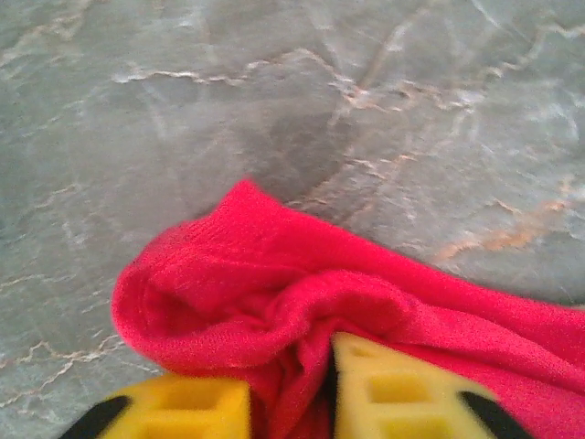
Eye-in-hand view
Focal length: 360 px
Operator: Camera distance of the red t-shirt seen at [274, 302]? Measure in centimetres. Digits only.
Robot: 8.4
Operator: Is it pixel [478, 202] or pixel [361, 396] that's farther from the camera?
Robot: pixel [478, 202]
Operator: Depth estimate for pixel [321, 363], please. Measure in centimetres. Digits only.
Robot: 7.8
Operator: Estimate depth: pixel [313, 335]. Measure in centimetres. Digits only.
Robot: 8.1
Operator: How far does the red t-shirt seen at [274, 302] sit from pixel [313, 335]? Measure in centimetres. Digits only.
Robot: 1.2
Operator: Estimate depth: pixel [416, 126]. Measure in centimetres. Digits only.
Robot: 8.7
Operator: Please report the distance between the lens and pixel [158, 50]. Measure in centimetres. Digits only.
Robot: 8.6
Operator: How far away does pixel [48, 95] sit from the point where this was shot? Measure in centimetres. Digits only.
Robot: 8.8
